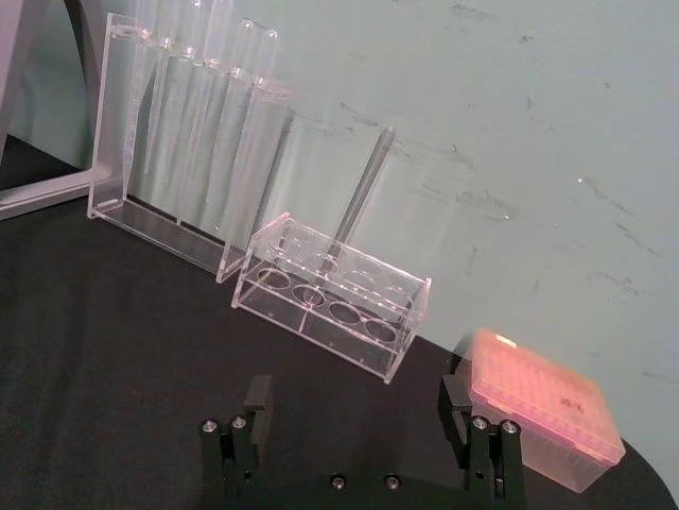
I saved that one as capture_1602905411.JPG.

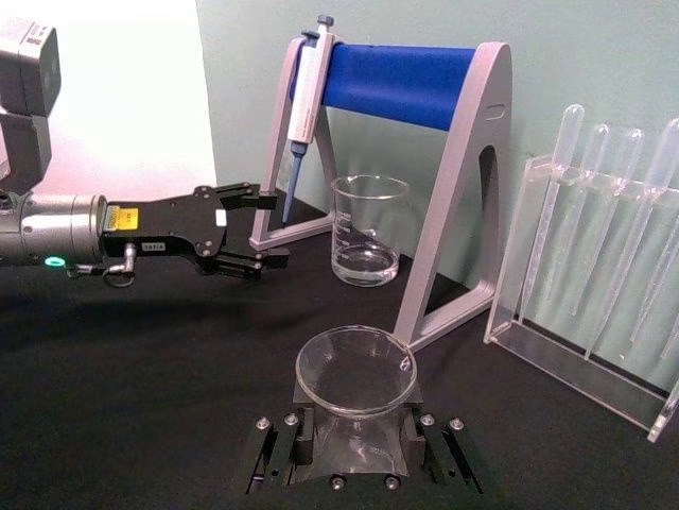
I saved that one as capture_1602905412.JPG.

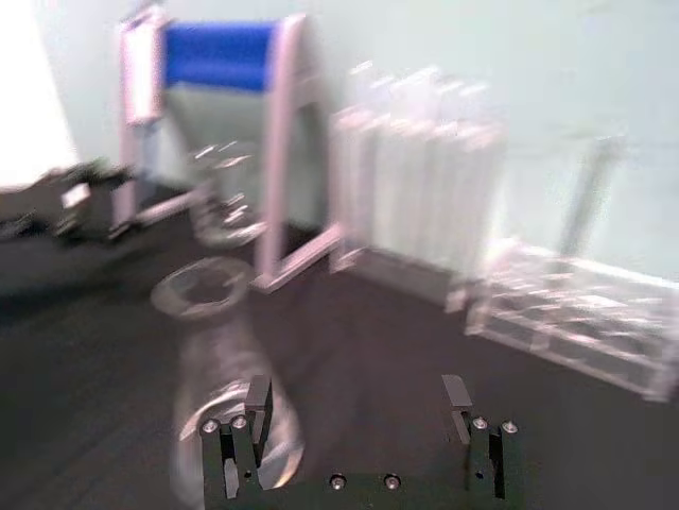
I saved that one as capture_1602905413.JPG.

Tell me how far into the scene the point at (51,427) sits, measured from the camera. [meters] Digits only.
0.31
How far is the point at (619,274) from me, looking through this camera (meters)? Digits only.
0.39
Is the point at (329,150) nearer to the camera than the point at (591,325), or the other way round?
point at (591,325)
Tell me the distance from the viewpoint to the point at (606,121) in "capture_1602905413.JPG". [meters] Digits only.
0.35
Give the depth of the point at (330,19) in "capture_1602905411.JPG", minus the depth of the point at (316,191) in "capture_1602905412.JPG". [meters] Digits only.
-0.38
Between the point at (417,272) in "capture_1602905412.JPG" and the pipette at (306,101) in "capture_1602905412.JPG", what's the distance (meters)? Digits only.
0.24
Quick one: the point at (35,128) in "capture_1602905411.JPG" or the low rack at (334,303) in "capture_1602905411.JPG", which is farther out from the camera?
point at (35,128) in "capture_1602905411.JPG"
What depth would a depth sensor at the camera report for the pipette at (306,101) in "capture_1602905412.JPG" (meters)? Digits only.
0.47
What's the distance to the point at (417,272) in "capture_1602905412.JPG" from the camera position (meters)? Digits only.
0.38
